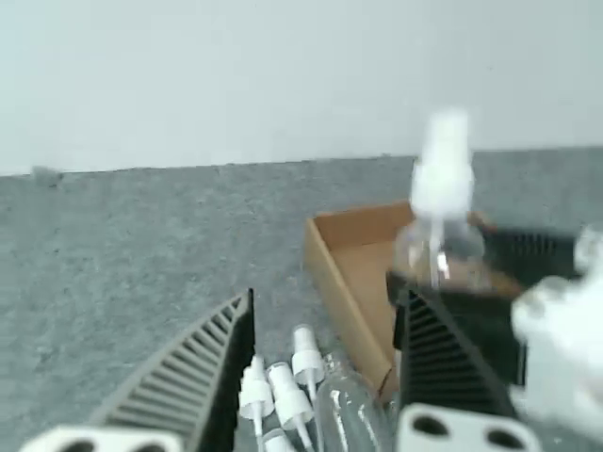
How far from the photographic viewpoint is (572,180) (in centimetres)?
57.9

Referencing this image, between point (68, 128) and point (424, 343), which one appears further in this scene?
point (68, 128)

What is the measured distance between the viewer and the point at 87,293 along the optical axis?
415 mm

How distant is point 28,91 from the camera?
511 mm

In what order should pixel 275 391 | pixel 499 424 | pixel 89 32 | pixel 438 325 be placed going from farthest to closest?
pixel 89 32, pixel 275 391, pixel 438 325, pixel 499 424

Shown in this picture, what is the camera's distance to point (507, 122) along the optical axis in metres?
0.627

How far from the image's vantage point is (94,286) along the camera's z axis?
0.421m

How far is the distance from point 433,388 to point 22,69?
1.897ft

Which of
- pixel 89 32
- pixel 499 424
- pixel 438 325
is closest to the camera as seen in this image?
pixel 499 424

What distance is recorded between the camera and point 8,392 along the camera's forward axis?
346mm

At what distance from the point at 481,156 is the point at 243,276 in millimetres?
398

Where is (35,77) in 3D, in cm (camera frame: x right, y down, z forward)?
(-31.2, -17.9, 50.0)

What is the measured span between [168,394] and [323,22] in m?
0.501

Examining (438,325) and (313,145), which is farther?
(313,145)

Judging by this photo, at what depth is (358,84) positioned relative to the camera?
0.569 meters

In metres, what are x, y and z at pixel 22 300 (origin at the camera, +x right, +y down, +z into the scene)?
(-0.268, 0.068, 0.409)

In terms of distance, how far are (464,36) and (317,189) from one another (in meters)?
0.262

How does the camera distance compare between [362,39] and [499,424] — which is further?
[362,39]

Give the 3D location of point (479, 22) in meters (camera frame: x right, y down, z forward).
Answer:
(0.215, -0.251, 0.515)

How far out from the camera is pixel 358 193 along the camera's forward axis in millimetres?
550

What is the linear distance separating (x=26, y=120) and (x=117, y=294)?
0.952 ft

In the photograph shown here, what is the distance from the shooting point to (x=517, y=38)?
1.760 feet

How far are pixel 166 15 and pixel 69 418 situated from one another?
410 millimetres
